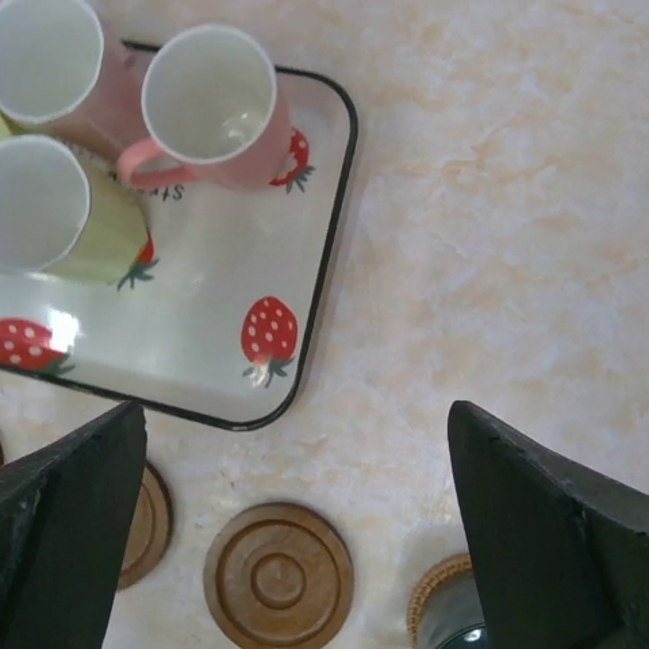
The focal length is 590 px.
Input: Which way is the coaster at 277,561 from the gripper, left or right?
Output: The coaster at 277,561? left.
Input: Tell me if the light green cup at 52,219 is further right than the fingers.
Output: Nope.
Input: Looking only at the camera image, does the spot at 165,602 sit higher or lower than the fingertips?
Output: In the camera image, the spot at 165,602 appears lower than the fingertips.
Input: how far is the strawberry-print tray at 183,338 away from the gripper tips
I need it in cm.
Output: 30.8 cm, roughly.
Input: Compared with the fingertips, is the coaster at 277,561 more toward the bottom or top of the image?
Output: The coaster at 277,561 is nearer the bottom of the image than the fingertips.
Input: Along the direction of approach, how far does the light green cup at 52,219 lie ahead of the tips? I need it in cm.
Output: Approx. 19.3 cm.
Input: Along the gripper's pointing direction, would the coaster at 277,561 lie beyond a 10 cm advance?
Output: Nope.
